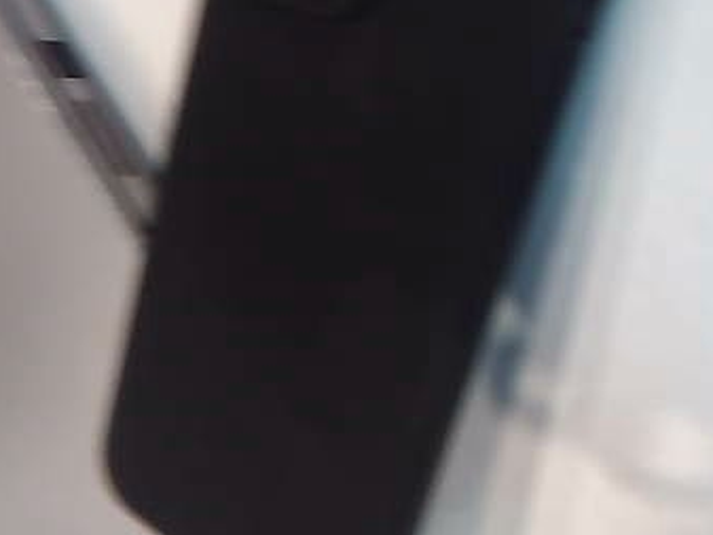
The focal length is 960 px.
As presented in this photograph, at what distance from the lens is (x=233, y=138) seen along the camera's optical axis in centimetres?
19.1

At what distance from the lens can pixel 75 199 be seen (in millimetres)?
240

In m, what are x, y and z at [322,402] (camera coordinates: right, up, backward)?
(-0.006, -0.026, -0.184)

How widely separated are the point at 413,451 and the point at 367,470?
1.1cm

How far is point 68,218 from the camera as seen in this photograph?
0.244 m

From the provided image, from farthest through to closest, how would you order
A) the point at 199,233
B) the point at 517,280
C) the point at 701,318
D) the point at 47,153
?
the point at 47,153 > the point at 199,233 > the point at 517,280 > the point at 701,318

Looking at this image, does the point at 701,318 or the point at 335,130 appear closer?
the point at 701,318

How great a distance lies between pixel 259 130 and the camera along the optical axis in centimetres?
18.7

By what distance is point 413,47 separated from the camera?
0.166m

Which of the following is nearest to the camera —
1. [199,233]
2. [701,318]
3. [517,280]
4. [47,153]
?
[701,318]

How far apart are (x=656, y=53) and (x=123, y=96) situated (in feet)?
0.486

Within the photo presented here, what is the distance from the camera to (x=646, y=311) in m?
0.159

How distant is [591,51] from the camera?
0.158 m

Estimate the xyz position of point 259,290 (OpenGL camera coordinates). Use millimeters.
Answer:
(-19, -5, -191)

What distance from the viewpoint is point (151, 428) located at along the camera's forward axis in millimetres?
214

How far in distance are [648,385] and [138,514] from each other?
0.121 m

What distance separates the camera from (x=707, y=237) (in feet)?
0.490

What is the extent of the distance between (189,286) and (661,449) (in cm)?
10.0

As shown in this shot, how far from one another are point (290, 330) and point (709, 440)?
0.259 ft

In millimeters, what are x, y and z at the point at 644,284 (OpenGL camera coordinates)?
(48, -3, -158)

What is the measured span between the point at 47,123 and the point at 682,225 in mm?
160

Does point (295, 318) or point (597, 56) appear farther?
point (295, 318)

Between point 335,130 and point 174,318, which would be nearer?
point 335,130
